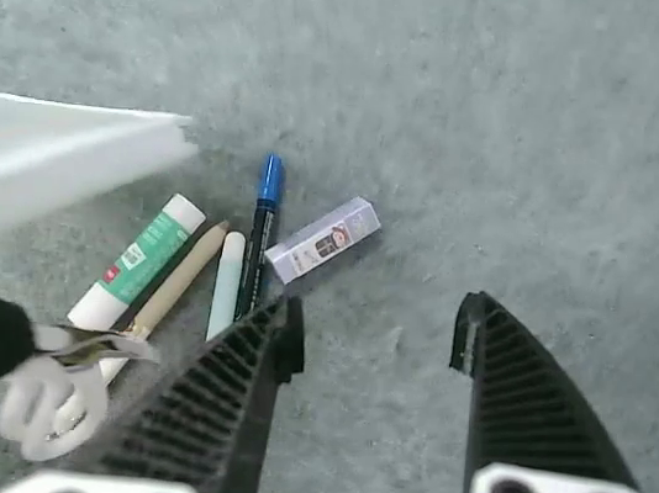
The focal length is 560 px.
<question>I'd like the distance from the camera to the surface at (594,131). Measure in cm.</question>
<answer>31.8</answer>
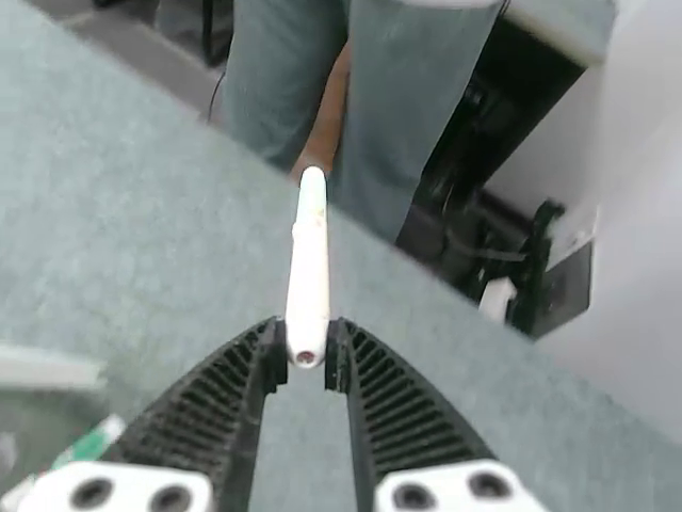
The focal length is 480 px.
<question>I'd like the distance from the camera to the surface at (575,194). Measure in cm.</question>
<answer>135.3</answer>
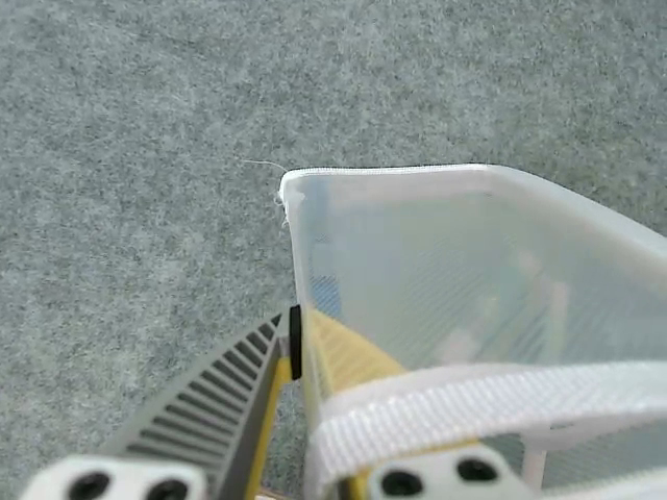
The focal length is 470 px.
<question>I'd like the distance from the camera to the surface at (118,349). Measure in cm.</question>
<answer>25.2</answer>
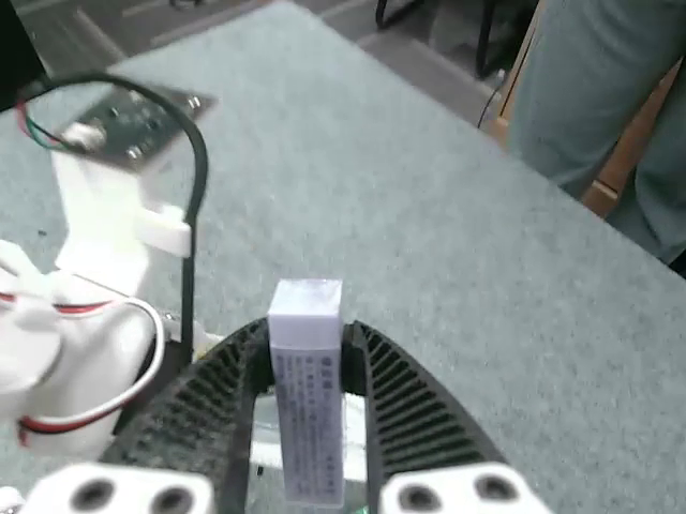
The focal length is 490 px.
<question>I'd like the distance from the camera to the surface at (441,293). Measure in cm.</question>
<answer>42.9</answer>
